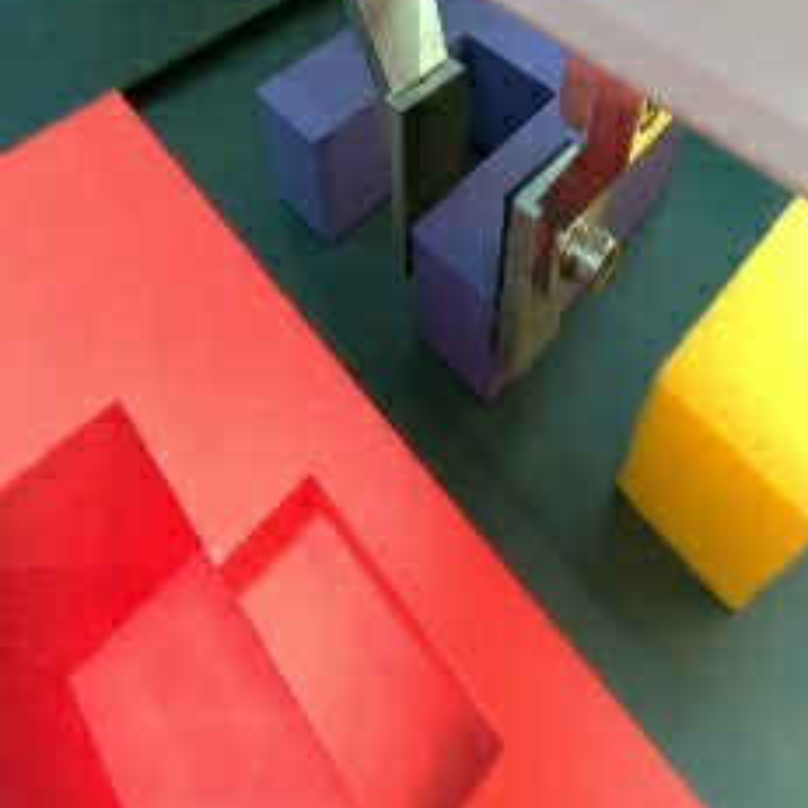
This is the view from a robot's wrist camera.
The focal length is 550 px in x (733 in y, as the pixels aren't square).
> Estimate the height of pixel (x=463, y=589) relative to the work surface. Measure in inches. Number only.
2.1
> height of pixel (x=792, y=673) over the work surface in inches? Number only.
0.0
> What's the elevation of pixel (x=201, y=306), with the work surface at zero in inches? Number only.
2.1
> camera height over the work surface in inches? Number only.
5.1
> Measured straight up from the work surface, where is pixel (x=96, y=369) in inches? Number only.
2.1
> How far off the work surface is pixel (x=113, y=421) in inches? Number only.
2.0
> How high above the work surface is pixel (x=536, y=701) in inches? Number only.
2.1
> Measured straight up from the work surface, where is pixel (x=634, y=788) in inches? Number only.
2.1
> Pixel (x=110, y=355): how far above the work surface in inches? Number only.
2.1
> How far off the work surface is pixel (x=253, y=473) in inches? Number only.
2.1
